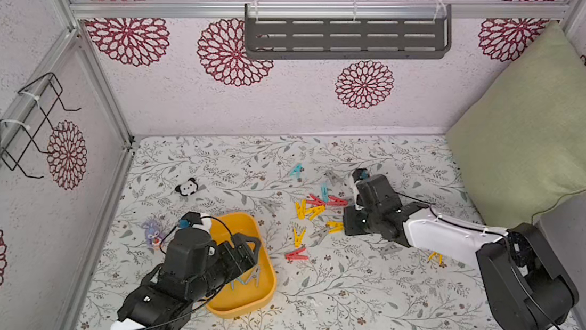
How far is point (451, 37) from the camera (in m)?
0.920
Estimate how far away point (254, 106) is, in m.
1.199
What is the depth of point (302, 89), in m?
1.165
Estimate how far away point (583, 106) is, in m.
0.830
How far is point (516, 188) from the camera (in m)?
0.915
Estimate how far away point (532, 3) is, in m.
0.967
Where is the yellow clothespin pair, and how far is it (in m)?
(303, 211), 1.051 m
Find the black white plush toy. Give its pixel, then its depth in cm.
(186, 188), 108.9 cm
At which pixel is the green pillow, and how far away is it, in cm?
(550, 127), 86.5 cm
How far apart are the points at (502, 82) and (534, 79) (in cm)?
13.0
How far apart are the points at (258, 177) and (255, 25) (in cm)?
41.2
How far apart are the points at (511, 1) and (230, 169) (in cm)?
84.5
